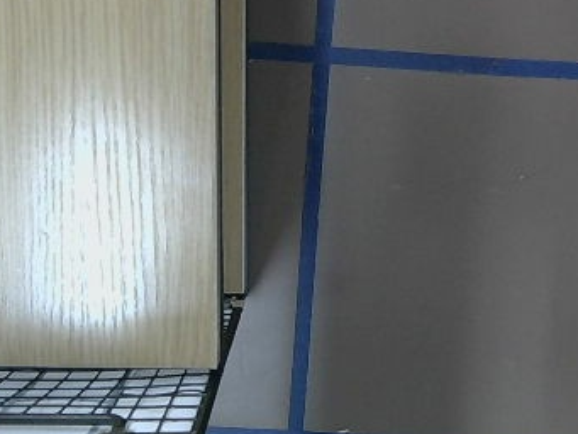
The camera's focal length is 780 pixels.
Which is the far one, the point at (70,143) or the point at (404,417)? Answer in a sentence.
Ranking the point at (70,143) and the point at (404,417) by depth, the farther comes out as the point at (404,417).

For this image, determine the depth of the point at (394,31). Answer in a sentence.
The camera's distance to the point at (394,31) comes out to 18.4 inches.

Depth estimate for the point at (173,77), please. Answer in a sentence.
The point at (173,77) appears at a camera distance of 15.6 inches.

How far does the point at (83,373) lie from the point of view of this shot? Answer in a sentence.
The point at (83,373) sits 16.6 inches from the camera.

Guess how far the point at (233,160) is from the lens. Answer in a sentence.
Along the camera's viewing axis, the point at (233,160) is 16.9 inches out.

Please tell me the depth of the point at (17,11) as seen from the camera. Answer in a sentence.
Along the camera's viewing axis, the point at (17,11) is 15.0 inches out.

